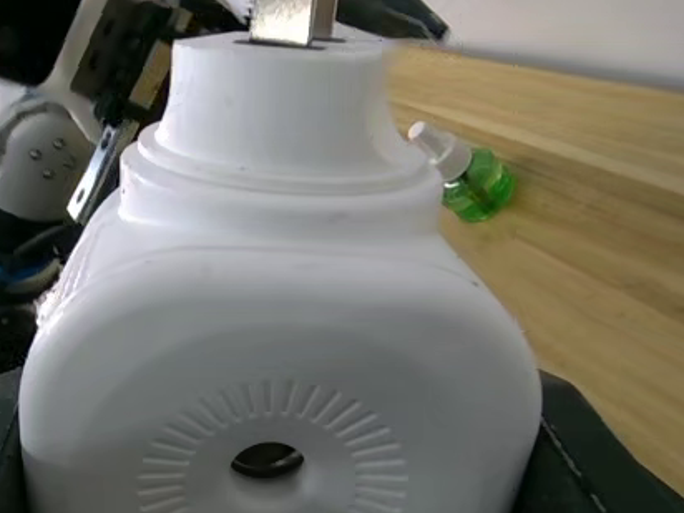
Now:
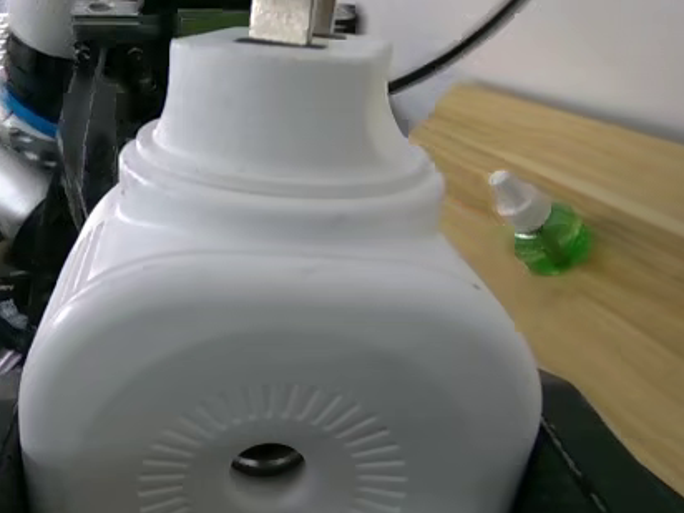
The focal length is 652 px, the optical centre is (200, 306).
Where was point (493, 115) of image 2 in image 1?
[414, 70]
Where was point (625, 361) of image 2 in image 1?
[550, 292]
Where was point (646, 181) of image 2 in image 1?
[557, 117]
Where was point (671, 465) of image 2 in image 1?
[598, 386]
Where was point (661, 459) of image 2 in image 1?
[589, 381]
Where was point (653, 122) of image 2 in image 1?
[558, 59]
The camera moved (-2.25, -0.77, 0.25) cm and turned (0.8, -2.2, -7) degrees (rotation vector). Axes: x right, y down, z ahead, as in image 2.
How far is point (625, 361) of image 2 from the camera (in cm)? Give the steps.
In image 1: (550, 292)
Lens distortion: small
Without the rotation = (550, 292) rotated by (-0.8, 2.2, 7) degrees = (581, 346)
Disparity in x = 581 - 625 = -44 px
Pixels from centre = 581 - 200 = 381 px
Depth = (focal length × move right - pixels from centre × move ahead) / disparity = (652 × (-2.25) - 381 × 0.25) / (-44) = (-1467 - 95.25) / (-44) = -1562.25 / (-44) = 35.5 cm
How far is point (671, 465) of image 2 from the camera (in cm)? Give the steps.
In image 1: (598, 386)
Lens distortion: small
Without the rotation = (598, 386) rotated by (-0.8, 2.2, 7) degrees = (620, 448)
Disparity in x = 620 - 671 = -51 px
Pixels from centre = 620 - 200 = 420 px
Depth = (focal length × move right - pixels from centre × move ahead) / disparity = (652 × (-2.25) - 420 × 0.25) / (-51) = (-1467 - 105) / (-51) = -1572 / (-51) = 30.8 cm
